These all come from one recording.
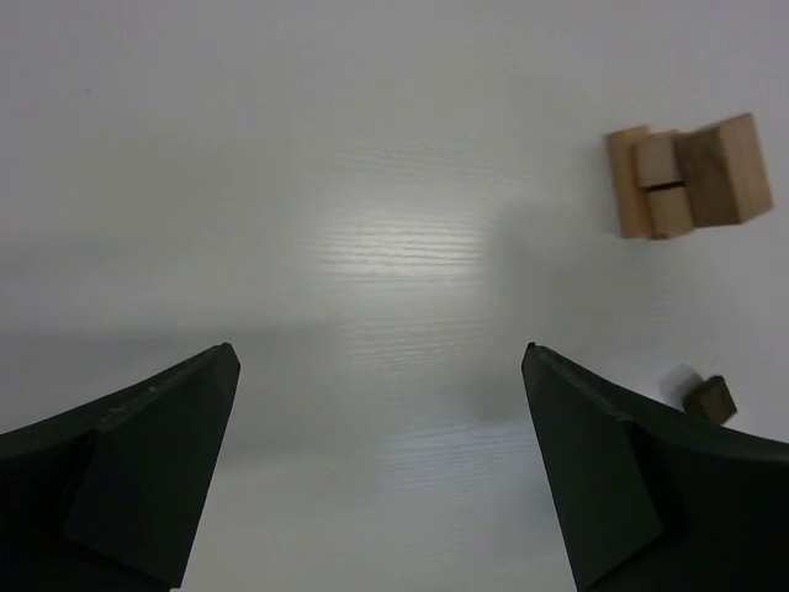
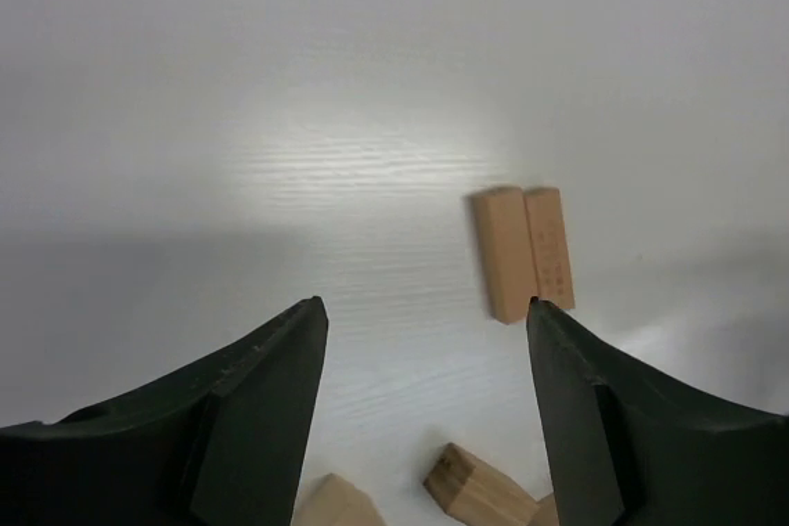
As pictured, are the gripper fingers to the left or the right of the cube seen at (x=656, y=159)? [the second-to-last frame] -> Left
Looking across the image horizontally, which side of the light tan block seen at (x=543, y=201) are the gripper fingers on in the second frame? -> Left
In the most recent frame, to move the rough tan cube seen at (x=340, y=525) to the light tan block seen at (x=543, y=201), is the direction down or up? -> Up
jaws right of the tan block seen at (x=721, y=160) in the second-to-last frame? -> No
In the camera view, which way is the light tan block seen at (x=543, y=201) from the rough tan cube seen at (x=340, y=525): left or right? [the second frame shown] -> Right
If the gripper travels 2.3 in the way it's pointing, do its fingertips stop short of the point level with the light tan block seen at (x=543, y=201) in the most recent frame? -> Yes
